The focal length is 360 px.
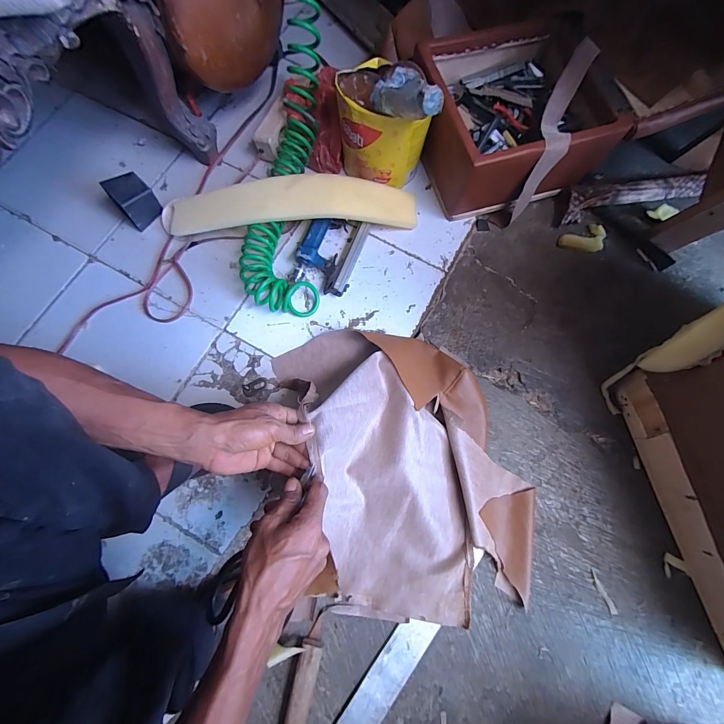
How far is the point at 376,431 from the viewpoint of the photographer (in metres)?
0.562

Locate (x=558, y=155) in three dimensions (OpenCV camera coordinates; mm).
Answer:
(320, -336, 582)

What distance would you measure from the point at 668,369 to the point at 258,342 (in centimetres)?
61.1

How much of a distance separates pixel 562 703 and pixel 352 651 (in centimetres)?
29.4

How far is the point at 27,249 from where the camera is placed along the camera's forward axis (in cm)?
65.3

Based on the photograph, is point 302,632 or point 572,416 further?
point 572,416

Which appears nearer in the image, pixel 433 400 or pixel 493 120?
pixel 433 400

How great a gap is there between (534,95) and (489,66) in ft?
0.360

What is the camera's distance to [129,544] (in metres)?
0.532

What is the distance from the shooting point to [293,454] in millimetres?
441

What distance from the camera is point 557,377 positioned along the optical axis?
61.4 centimetres

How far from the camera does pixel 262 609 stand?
1.035 feet

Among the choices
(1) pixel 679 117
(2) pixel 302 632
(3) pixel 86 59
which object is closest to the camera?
(2) pixel 302 632

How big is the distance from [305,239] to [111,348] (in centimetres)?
38.5

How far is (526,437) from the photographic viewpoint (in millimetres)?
594

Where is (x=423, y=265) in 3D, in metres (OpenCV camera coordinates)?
(0.114, -0.179, 0.664)

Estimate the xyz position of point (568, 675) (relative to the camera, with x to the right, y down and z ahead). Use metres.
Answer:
(0.289, 0.439, 0.500)

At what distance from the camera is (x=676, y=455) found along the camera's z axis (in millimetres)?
515

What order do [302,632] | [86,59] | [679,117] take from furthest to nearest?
[86,59]
[679,117]
[302,632]

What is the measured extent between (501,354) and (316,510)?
1.388 feet

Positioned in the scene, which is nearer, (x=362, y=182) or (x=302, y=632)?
(x=302, y=632)

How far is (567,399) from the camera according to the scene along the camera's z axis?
1.988 ft

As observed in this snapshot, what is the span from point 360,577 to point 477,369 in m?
0.383
